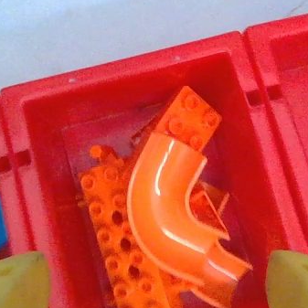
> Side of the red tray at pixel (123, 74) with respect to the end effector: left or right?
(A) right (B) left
B
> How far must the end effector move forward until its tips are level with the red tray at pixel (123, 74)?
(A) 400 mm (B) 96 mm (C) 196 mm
B
